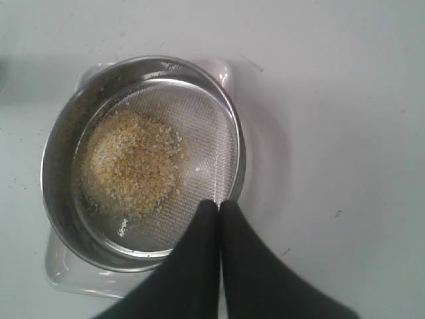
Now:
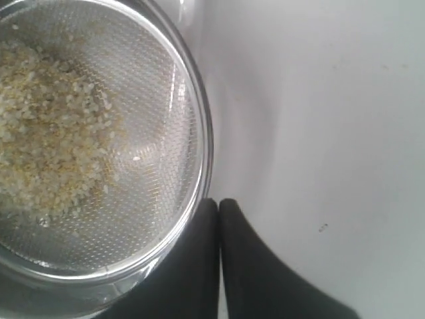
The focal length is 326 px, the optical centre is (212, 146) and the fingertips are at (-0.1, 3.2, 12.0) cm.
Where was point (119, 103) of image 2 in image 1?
[186, 140]
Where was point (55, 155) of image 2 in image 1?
[148, 169]
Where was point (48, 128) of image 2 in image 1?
[145, 152]
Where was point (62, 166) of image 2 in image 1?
[152, 176]
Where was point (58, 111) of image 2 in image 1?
[150, 143]
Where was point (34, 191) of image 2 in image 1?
[134, 194]
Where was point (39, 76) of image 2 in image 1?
[140, 125]
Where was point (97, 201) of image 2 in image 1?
[172, 200]
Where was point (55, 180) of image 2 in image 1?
[147, 186]
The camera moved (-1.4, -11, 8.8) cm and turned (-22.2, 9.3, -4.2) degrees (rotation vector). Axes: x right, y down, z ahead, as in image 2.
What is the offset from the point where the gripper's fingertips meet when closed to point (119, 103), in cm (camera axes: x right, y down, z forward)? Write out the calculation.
In image 1: (186, 140)
Lens distortion: small
Corrected for the turn = (186, 140) rotated by (22.2, -9.3, 4.2) degrees = (132, -1)
Disparity in y = -1 - 103 = -104 px
Pixels from centre = -1 - 146 = -147 px
Depth = (focal length * move down - pixels from centre * move ahead) / disparity = (326 * (-11) - (-147) * 8.8) / (-104) = (-3586 - (-1293.6)) / (-104) = -2292.4 / (-104) = 22.0 cm
Right of the camera = (x - centre x) * depth / focal length = (119 - 212) * 22.0 / 326 = -6.3 cm
Down from the camera = (y - centre y) * depth / focal length = (103 - 146) * 22.0 / 326 = -2.9 cm
From the fingertips = (right, down, depth) - fingertips = (-6.3, -2.9, 22.0) - (-0.1, 3.2, 12.0) = (-6.2, -6.1, 10.0) cm
Between the fingers? no
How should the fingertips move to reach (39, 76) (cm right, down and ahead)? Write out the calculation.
In image 1: (140, 125)
Lens distortion: small
Corrected for the turn = (140, 125) rotated by (22.2, -9.3, 4.2) degrees = (76, -26)
Disparity in y = -26 - 76 = -102 px
Pixels from centre = -26 - 146 = -172 px
Depth = (focal length * move down - pixels from centre * move ahead) / disparity = (326 * (-11) - (-172) * 8.8) / (-102) = (-3586 - (-1513.6)) / (-102) = -2072.4 / (-102) = 20.3 cm
Right of the camera = (x - centre x) * depth / focal length = (39 - 212) * 20.3 / 326 = -10.8 cm
Down from the camera = (y - centre y) * depth / focal length = (76 - 146) * 20.3 / 326 = -4.4 cm
From the fingertips = (right, down, depth) - fingertips = (-10.8, -4.4, 20.3) - (-0.1, 3.2, 12.0) = (-10.7, -7.6, 8.3) cm
Between the fingers? no
